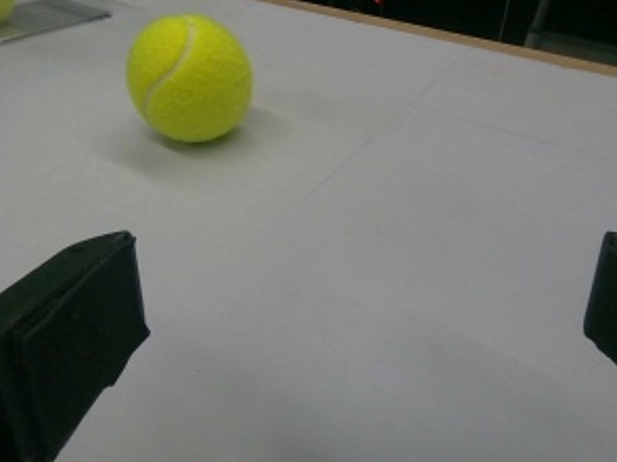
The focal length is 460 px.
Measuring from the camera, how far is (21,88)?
0.315 meters

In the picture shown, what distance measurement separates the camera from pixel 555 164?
0.842 ft

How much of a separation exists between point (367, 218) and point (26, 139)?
7.89 inches

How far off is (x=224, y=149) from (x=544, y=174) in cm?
18.0

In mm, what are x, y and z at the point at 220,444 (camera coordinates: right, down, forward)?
(-26, 63, 134)

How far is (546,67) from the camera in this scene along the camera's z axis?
1.217 feet

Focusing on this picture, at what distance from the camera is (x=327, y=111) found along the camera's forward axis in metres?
0.300

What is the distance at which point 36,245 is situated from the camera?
7.77 inches

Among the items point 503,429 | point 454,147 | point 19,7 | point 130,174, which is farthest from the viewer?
point 19,7

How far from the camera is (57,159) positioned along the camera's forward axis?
249 millimetres

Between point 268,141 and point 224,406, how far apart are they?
167mm

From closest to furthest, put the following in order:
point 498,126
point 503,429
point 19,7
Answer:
point 503,429 → point 498,126 → point 19,7

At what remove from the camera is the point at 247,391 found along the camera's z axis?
0.147 metres

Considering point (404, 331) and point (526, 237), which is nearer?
point (404, 331)

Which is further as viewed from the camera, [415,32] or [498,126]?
[415,32]

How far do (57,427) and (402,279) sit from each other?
14.2cm

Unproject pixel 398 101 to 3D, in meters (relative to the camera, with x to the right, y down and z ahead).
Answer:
(0.063, -0.090, 0.316)

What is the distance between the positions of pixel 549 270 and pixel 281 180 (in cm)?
13.4

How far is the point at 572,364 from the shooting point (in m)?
0.156

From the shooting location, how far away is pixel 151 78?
22.5 cm

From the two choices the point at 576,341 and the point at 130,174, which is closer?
the point at 576,341

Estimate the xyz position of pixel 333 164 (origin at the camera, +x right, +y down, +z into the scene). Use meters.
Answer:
(0.014, -0.037, 0.251)

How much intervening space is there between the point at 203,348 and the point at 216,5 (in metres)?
0.434
